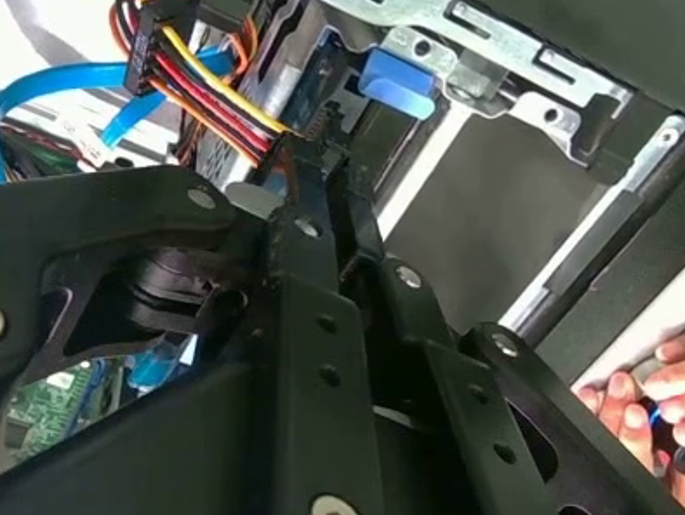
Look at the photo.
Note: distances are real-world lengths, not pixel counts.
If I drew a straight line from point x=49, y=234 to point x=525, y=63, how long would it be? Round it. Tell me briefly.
Roughly 4 inches in a straight line.

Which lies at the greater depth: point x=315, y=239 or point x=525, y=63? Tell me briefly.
Looks like point x=525, y=63.

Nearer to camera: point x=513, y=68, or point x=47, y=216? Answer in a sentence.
Point x=47, y=216 is in front.

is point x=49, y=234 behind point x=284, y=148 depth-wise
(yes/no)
No

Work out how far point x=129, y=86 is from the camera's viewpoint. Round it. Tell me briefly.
Roughly 6 inches.

